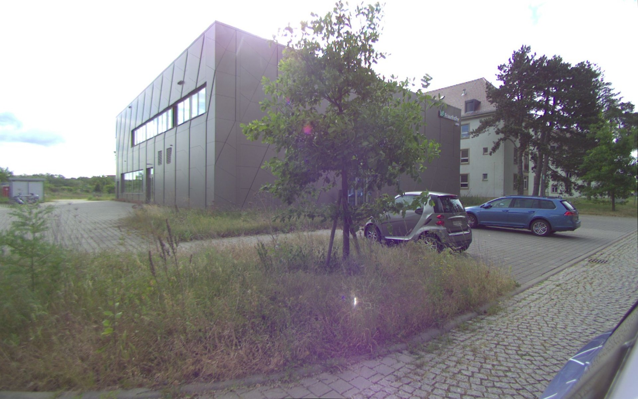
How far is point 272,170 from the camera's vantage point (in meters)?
6.88

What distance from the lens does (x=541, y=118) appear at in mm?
34899

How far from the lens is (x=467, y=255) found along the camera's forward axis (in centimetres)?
828

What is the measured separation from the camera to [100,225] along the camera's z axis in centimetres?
1236

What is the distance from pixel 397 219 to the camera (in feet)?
29.0

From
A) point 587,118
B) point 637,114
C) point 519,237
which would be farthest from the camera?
point 637,114

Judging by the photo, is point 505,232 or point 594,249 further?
point 505,232

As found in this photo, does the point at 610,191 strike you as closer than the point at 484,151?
Yes

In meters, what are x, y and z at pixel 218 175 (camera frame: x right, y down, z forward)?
(-5.16, -1.07, 17.68)

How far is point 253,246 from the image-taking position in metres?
7.46

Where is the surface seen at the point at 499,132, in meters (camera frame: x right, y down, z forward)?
(20.59, -6.80, 36.79)

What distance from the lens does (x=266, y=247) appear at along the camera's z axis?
7.30m

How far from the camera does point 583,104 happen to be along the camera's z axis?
34.4 m

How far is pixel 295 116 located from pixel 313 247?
3580 mm

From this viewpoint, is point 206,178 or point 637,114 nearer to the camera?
point 206,178

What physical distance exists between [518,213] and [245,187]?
43.8ft

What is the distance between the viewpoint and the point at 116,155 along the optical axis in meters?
39.2

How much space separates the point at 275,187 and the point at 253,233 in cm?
404

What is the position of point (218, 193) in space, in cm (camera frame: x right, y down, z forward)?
(-517, -12, 1769)

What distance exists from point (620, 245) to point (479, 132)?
3399cm

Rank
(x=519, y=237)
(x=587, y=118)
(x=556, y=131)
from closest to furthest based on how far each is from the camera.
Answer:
(x=519, y=237) < (x=587, y=118) < (x=556, y=131)

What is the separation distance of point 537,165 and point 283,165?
4801cm

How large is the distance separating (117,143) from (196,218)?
111ft
